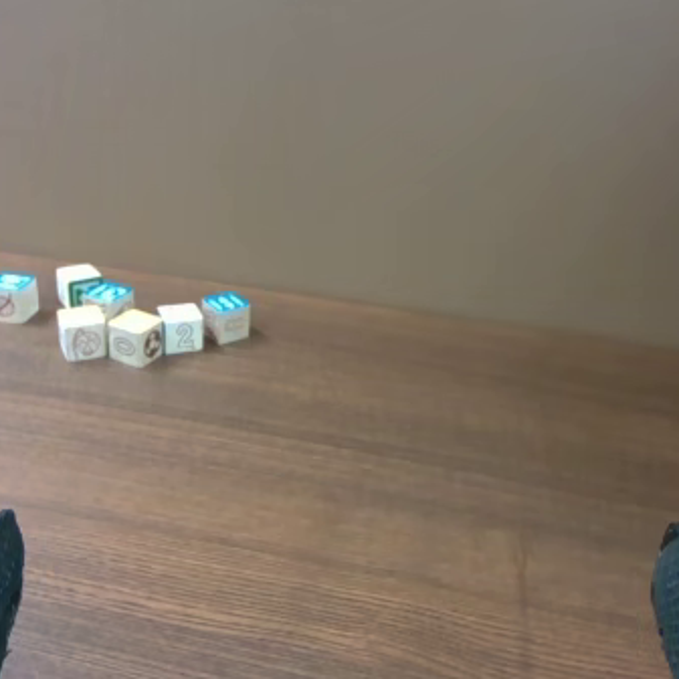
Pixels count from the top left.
**Can you estimate how wide the cube @ <136, 326> actually is, in mm? Number only.**
38

**At what distance from the camera does the cube @ <136, 326> appear, in mm? Number only.**
486

